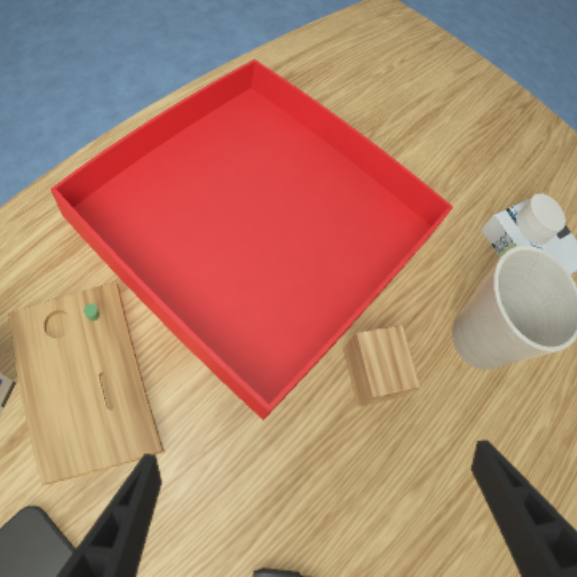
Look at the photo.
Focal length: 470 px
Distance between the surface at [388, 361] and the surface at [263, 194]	16.8 cm
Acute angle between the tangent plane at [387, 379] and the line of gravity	90°
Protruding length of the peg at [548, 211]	2.4 cm
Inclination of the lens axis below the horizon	64°
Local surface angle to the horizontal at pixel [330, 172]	0°
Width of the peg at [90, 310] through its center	1.0 cm
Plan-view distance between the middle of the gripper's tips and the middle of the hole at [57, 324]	17.6 cm
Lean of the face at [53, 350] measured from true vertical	90°
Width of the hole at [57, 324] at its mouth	2.1 cm
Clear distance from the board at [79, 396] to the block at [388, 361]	13.3 cm
